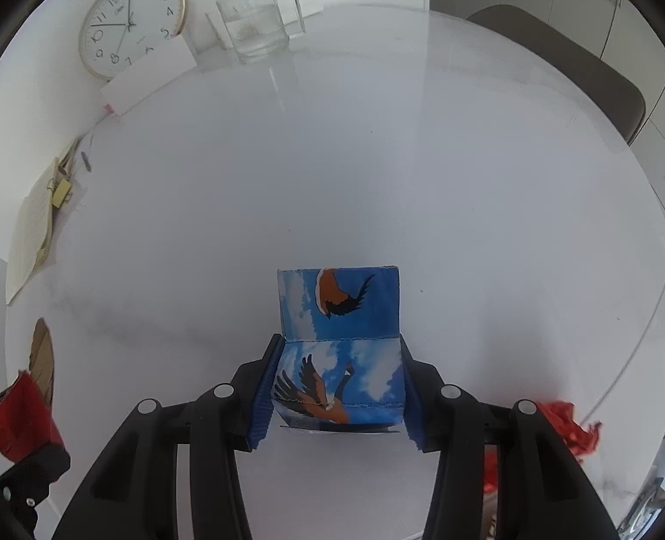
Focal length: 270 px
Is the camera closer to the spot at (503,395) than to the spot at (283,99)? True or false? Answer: True
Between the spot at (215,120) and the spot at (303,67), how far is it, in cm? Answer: About 13.0 cm, straight-line.
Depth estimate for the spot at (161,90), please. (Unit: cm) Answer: 33.6 cm from the camera.
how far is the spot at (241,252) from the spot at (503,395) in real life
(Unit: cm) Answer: roughly 19.2 cm
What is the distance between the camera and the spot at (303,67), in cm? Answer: The camera is 26.7 cm from the spot at (303,67).
